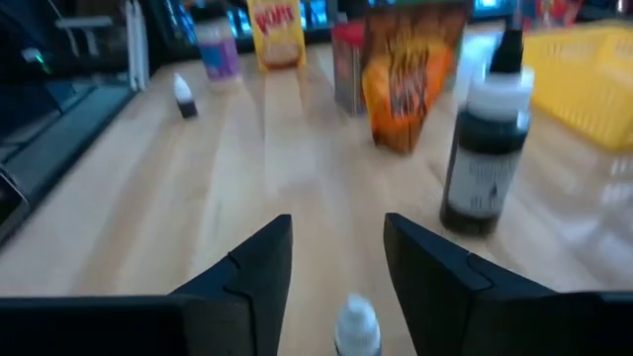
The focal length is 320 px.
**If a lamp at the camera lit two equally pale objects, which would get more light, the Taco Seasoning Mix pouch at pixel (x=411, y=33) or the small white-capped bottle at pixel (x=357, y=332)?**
The small white-capped bottle

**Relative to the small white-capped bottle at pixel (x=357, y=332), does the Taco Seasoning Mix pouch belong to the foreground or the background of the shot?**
The background

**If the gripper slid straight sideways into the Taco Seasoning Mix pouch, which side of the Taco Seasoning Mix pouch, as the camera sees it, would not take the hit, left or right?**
Right

